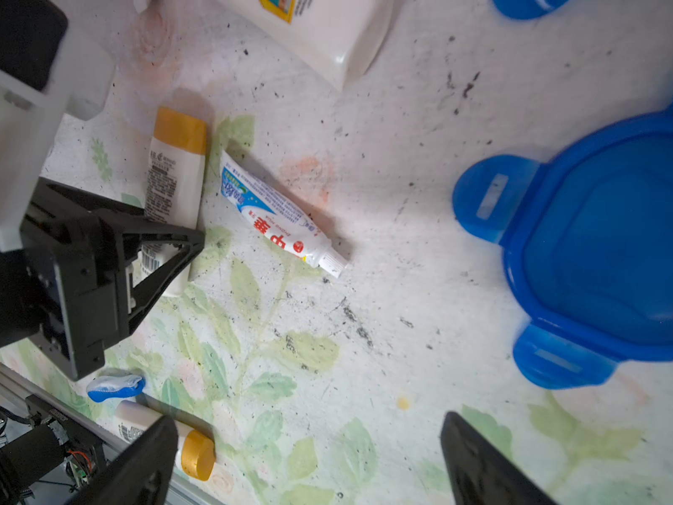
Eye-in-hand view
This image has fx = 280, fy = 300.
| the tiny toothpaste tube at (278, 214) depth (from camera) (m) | 0.166 |
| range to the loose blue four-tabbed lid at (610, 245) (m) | 0.123 |
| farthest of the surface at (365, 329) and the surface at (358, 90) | surface at (365, 329) |
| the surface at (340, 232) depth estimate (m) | 0.168 |
